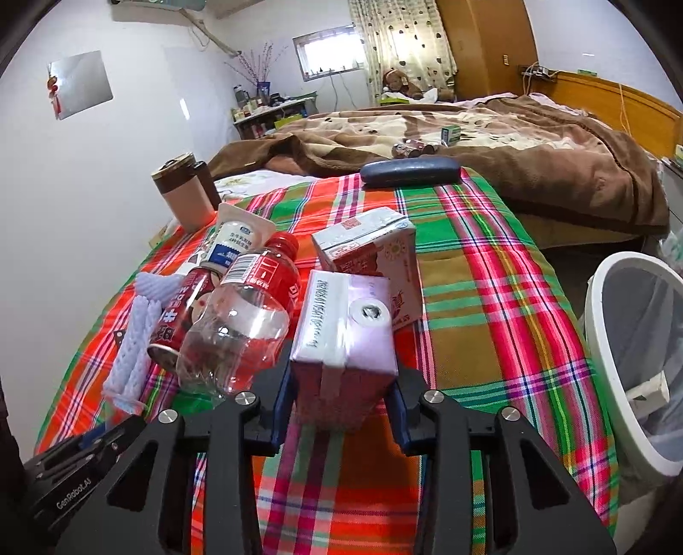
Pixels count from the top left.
The distance from the camera to the red label at pixel <269, 276> comes out to 16.5 centimetres.
Of the purple drink carton at pixel <344, 325> and the brown blanket at pixel <491, 141>, the shallower in depth is the purple drink carton.
The white yogurt cup at pixel <237, 239> appears at a camera distance of 21.4 centimetres.
A straight line from the red label at pixel <269, 276> to the red-and-white carton at pixel <372, 256> would be 7.0 centimetres long.
Along the camera's viewing axis, the red-and-white carton at pixel <372, 256> is 13.1 centimetres out.
Between point <181, 140> and point <513, 367>, the one that comes first in depth is point <513, 367>.
